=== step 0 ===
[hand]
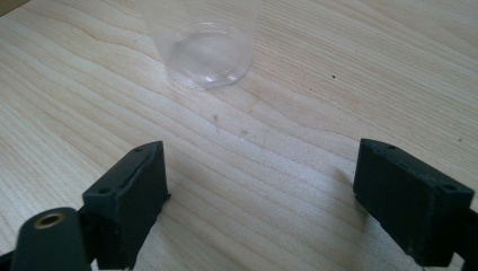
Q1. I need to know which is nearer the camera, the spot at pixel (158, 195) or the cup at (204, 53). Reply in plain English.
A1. Between the spot at pixel (158, 195) and the cup at (204, 53), the one that comes first in depth is the spot at pixel (158, 195).

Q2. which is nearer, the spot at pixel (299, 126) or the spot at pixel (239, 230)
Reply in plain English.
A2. Of the spot at pixel (299, 126) and the spot at pixel (239, 230), nearest the camera position is the spot at pixel (239, 230).

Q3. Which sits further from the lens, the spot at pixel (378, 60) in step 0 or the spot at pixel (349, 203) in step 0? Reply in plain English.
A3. Given the spot at pixel (349, 203) in step 0 and the spot at pixel (378, 60) in step 0, the farther one from the lens is the spot at pixel (378, 60) in step 0.

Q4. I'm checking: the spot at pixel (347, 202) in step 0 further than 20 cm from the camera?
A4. no

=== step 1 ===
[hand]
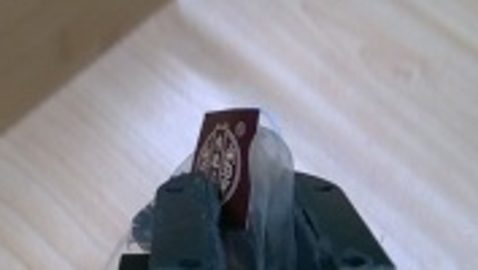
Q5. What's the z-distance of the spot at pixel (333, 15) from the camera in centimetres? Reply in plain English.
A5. The estimated depth of the spot at pixel (333, 15) from the camera is 30.9 cm.

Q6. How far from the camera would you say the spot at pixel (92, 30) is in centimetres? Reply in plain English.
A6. The estimated depth of the spot at pixel (92, 30) from the camera is 26.3 cm.

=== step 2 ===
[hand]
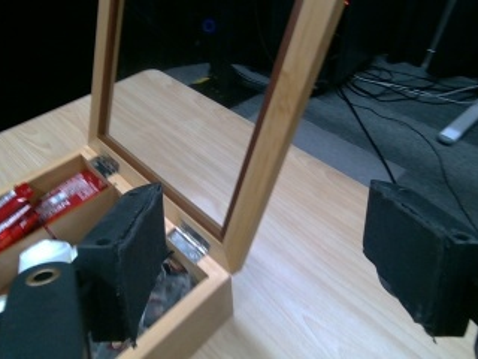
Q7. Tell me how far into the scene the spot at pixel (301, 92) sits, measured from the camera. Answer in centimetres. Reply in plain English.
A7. The spot at pixel (301, 92) has a depth from the camera of 18.6 cm.

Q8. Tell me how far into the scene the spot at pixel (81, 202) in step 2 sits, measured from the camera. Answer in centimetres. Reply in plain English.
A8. The distance between the camera and the spot at pixel (81, 202) in step 2 comes out to 30.6 cm.

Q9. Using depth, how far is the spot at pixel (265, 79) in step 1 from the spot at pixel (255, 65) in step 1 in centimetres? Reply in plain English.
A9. The distance separating the spot at pixel (265, 79) in step 1 and the spot at pixel (255, 65) in step 1 is roughly 0.9 cm.

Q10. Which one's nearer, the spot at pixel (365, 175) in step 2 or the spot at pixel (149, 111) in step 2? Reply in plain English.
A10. Of the two, the spot at pixel (365, 175) in step 2 and the spot at pixel (149, 111) in step 2, the one nearest the camera is the spot at pixel (149, 111) in step 2.

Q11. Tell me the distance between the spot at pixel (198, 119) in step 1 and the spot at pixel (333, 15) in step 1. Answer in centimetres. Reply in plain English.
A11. The spot at pixel (333, 15) in step 1 lies at a distance from the spot at pixel (198, 119) in step 1 of about 9.4 cm.

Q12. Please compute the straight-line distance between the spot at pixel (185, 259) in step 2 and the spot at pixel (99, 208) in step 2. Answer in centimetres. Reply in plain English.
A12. The actual distance between the spot at pixel (185, 259) in step 2 and the spot at pixel (99, 208) in step 2 is close to 10.8 cm.

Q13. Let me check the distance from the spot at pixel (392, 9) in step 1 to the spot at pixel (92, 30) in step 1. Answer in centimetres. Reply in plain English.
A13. distance from the spot at pixel (392, 9) in step 1 to the spot at pixel (92, 30) in step 1 is roughly 15.4 cm

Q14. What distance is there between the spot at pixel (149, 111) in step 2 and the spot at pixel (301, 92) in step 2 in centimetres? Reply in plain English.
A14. Between the spot at pixel (149, 111) in step 2 and the spot at pixel (301, 92) in step 2, the distance is 18.2 cm.

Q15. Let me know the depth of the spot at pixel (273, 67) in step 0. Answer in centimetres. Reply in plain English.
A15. Along the camera's viewing axis, the spot at pixel (273, 67) in step 0 is 13.5 cm out.

